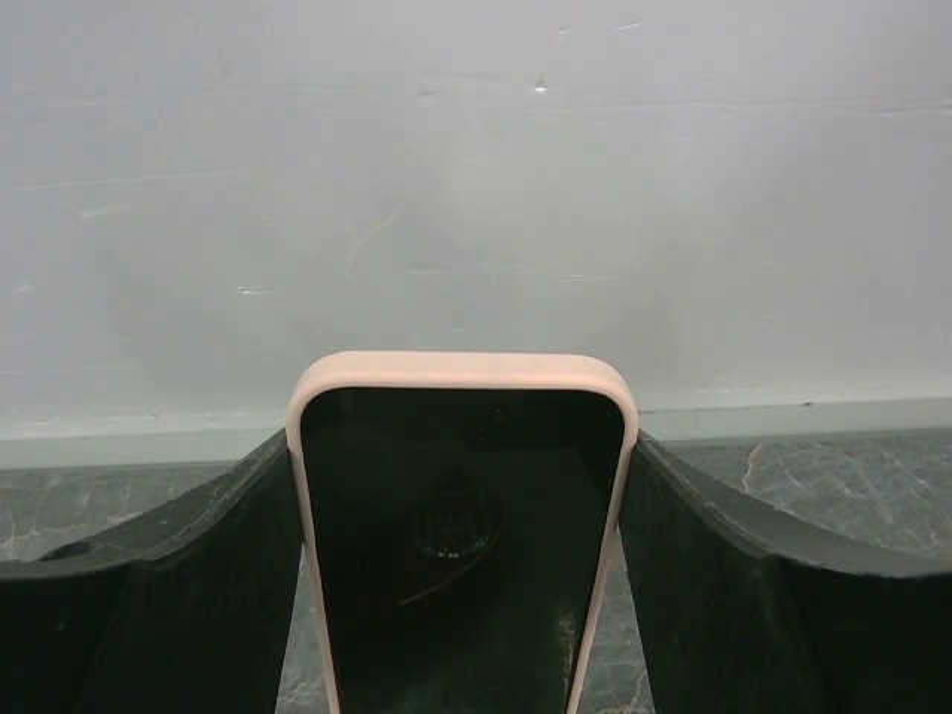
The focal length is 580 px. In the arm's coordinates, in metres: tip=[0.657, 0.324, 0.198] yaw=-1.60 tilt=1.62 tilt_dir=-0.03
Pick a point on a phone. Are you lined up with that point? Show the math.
Phone: at (461, 475)
Where the gripper would land if it went straight down: (465, 439)
Error right in the picture ≈ 0.000 m
Error up in the picture ≈ -0.016 m
Picture right, in the arm's axes = (cos(yaw), sin(yaw)) = (cos(-1.60), sin(-1.60)) = (-0.029, -1.000)
Picture up, in the arm's axes = (-sin(yaw), cos(yaw)) = (1.000, -0.029)
Move = error right × picture right + error up × picture up = 0.000 × (-0.029, -1.000) + (-0.016) × (1.000, -0.029) = (-0.016, 0.000) m
New position = tip + move = (0.657, 0.324) + (-0.016, 0.000) = (0.641, 0.324) m
Length of the move = √((-0.016)² + 0.000²) = 0.016 m
Lined up (within 0.02 m)? 0.016 < 0.02, so yes
